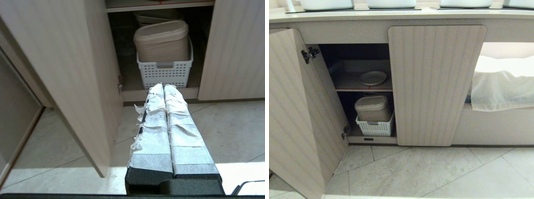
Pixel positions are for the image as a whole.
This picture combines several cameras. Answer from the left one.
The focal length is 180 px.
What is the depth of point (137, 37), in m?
0.768
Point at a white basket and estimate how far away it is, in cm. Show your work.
Position in the image: (164, 73)
Edge pixels: (141, 76), (192, 61)
Size in the image = sqrt((192 - 141)^2 + (76 - 61)^2) = 53 px
Actual size: about 24.9 cm
Depth = focal length * actual size / size in the image = 180 * 24.9 / 53 = 84.6 cm
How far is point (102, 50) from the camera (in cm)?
63.1
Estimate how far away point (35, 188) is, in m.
0.713
